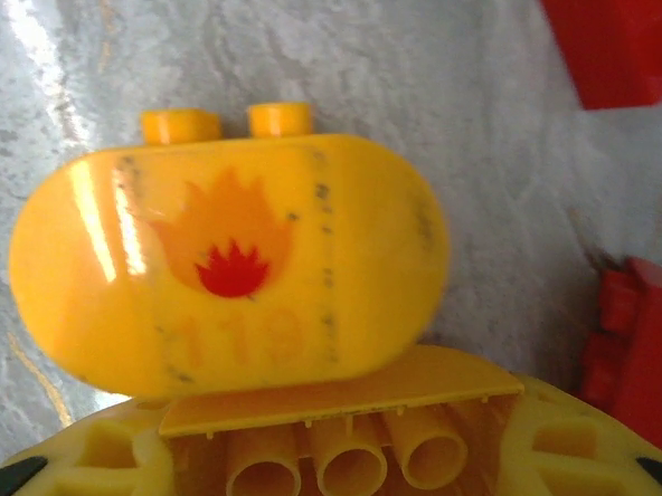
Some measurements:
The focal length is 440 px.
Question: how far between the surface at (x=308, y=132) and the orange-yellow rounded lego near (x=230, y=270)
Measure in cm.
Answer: Around 2.5 centimeters.

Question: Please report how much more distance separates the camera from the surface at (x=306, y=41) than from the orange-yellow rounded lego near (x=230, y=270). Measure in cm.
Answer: Around 2.3 centimeters.

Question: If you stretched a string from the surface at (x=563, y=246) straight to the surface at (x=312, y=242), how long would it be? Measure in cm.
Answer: Around 7.0 centimeters.

